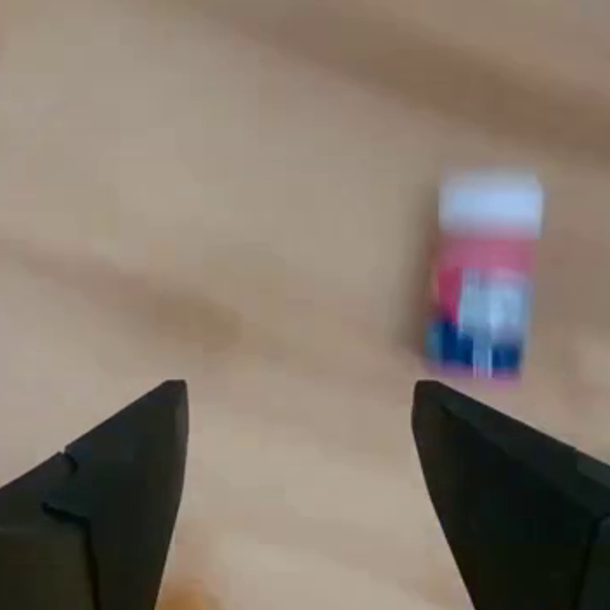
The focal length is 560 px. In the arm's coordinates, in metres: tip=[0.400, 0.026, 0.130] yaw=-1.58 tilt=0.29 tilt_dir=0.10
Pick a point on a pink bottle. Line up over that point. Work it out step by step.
Pink bottle: pixel (491, 200)
Spot straight below the gripper: (287, 323)
Error right in the picture: about 0.077 m
Error up in the picture: about 0.051 m
Picture right, in the arm's axes = (cos(yaw), sin(yaw)) = (cos(-1.58), sin(-1.58)) = (-0.009, -1.000)
Picture up, in the arm's axes = (-sin(yaw), cos(yaw)) = (1.000, -0.009)
Move = error right * picture right + error up * picture up = 0.077 * (-0.009, -1.000) + 0.051 * (1.000, -0.009) = (0.050, -0.077) m
Target = tip + move = (0.400, 0.026) + (0.050, -0.077) = (0.450, -0.051) m
Distance to move = sqrt(0.050^2 + (-0.077)^2) = 0.092 m
Already lined up (within 0.02 m)? 0.092 >= 0.02, so no
